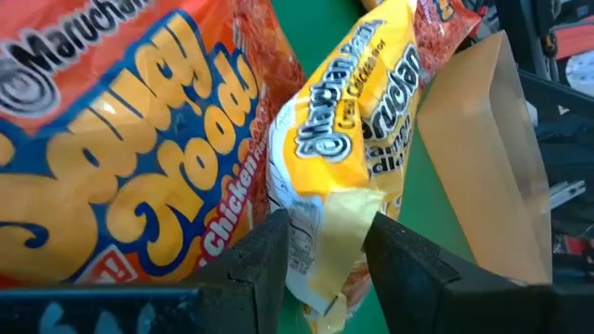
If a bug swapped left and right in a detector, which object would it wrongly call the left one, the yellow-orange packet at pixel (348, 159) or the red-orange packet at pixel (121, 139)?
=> The yellow-orange packet.
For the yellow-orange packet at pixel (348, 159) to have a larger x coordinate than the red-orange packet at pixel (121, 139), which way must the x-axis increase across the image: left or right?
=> Right.
